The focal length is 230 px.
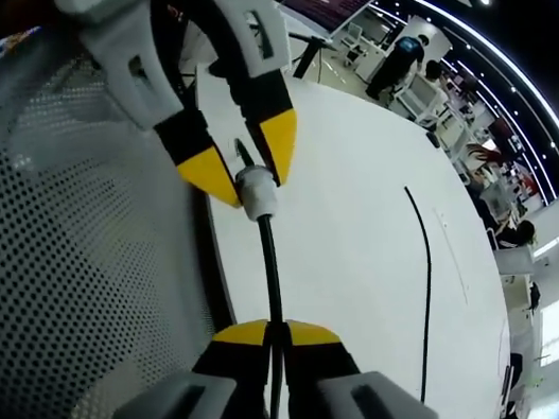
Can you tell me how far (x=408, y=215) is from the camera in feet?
1.435

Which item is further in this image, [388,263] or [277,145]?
[388,263]

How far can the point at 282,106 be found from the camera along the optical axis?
0.340ft

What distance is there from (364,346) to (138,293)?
28.3 cm

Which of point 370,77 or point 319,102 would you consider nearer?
point 319,102

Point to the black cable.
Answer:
(272, 274)

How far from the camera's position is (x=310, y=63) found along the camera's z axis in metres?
0.661

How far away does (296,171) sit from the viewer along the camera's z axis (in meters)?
0.353

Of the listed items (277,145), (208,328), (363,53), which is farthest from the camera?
(363,53)

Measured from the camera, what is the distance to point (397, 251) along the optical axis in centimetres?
36.2

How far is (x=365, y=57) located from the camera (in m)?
3.344

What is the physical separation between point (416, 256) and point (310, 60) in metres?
0.689

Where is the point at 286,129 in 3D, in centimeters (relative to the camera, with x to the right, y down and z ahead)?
(0.4, -4.1, 11.1)

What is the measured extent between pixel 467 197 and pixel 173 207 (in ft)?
3.760

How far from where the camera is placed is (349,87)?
9.717 ft

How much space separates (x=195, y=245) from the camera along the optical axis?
9.33 inches

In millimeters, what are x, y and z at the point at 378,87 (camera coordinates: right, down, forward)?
(1587, -2006, 3006)

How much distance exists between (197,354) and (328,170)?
0.344m
